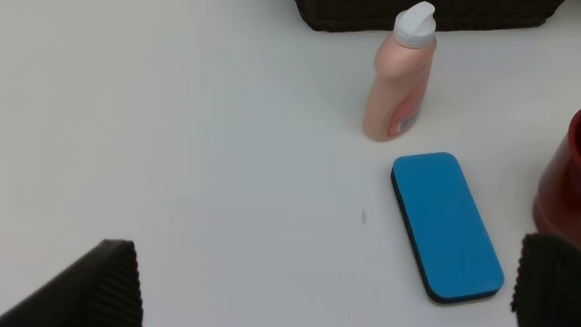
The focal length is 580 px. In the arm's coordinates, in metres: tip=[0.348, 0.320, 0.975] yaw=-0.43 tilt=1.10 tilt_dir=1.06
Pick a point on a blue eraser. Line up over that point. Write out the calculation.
Blue eraser: pixel (446, 226)
Spot straight below the gripper: below the image
Error right in the image ≈ 0.131 m
Error up in the image ≈ 0.147 m
Image right, in the arm's axes = (cos(yaw), sin(yaw)) = (cos(-0.43), sin(-0.43)) = (0.909, -0.417)
Image up, in the arm's axes = (-sin(yaw), cos(yaw)) = (0.417, 0.909)
Move = error right × image right + error up × image up = 0.131 × (0.909, -0.417) + 0.147 × (0.417, 0.909) = (0.180, 0.079) m
Goal = tip + move = (0.348, 0.320) + (0.180, 0.079) = (0.528, 0.399) m
Distance to move = √(0.180² + 0.079²) = 0.197 m
Already lined up (within 0.02 m)? 0.197 ≥ 0.02, so no
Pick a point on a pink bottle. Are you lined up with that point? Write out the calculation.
Pink bottle: pixel (401, 77)
Spot straight below the gripper: below the image
Error right in the image ≈ 0.090 m
Error up in the image ≈ 0.227 m
Image right, in the arm's axes = (cos(yaw), sin(yaw)) = (cos(-0.43), sin(-0.43)) = (0.909, -0.417)
Image up, in the arm's axes = (-sin(yaw), cos(yaw)) = (0.417, 0.909)
Move = error right × image right + error up × image up = 0.090 × (0.909, -0.417) + 0.227 × (0.417, 0.909) = (0.176, 0.169) m
Goal = tip + move = (0.348, 0.320) + (0.176, 0.169) = (0.524, 0.489) m
Distance to move = √(0.176² + 0.169²) = 0.244 m
Lined up (within 0.02 m)? 0.244 ≥ 0.02, so no
